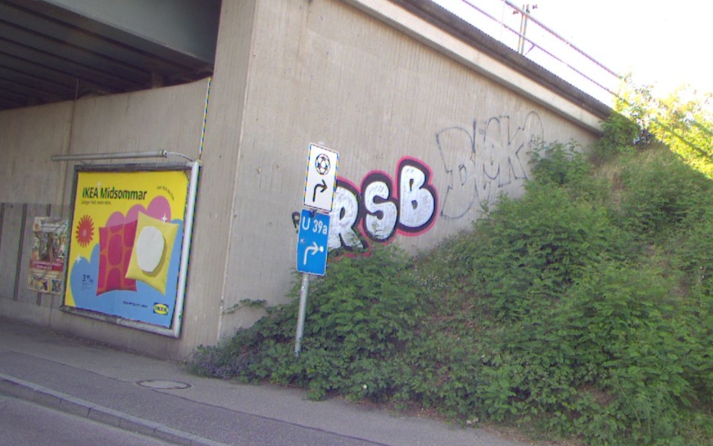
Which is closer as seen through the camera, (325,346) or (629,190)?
(325,346)

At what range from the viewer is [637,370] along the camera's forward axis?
7788 millimetres

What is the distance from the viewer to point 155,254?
1175 centimetres

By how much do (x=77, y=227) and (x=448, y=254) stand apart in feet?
23.3

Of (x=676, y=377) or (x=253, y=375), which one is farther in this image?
(x=253, y=375)

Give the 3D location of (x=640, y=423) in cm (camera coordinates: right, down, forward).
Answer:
(339, 229, 771)

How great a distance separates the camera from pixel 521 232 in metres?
11.2

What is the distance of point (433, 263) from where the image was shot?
12.6 meters

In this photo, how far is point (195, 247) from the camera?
36.8 feet

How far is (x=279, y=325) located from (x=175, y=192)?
2.72 meters

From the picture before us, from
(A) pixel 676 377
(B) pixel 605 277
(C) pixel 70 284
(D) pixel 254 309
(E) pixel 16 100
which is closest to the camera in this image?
(A) pixel 676 377

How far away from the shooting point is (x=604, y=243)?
10760 mm

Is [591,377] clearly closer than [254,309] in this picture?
Yes

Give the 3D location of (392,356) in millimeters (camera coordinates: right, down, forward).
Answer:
(537, 1900, 9962)

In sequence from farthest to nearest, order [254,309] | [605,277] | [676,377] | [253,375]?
1. [254,309]
2. [253,375]
3. [605,277]
4. [676,377]

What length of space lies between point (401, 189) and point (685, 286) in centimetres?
533

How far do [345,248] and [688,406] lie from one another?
20.3 ft

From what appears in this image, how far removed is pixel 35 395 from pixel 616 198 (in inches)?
380

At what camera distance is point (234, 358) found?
33.9ft

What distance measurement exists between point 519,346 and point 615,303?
55.8 inches

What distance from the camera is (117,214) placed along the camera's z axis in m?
12.7

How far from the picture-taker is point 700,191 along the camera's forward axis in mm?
12537

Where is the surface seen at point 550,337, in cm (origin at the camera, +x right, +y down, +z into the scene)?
(259, 145, 879)
